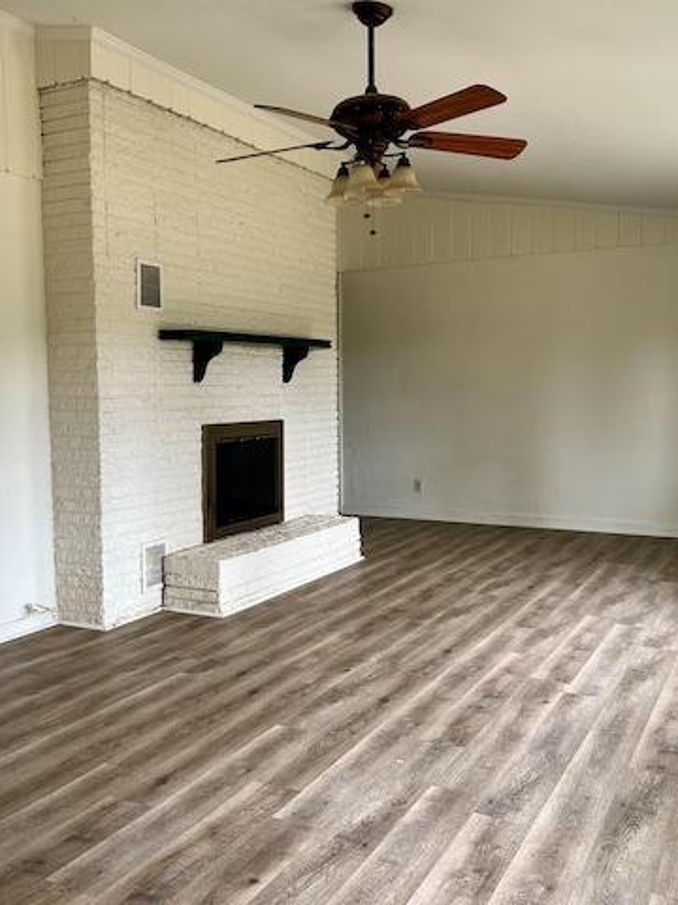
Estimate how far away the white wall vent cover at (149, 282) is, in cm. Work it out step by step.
Edges: (149, 262), (149, 309)
True size ≈ 27.3 cm
Size in the image = 309 - 262 = 47 px
Focal length ≈ 850 px
Distance from the camera = focal length * true size / size in the image = 850 * 27.3 / 47 = 493.7 cm
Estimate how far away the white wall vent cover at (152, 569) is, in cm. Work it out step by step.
Edges: (155, 542), (153, 589)
True size ≈ 27.7 cm
Size in the image = sqrt((155 - 153)^2 + (589 - 542)^2) = 47 px
Distance from the camera = focal length * true size / size in the image = 850 * 27.7 / 47 = 501.0 cm
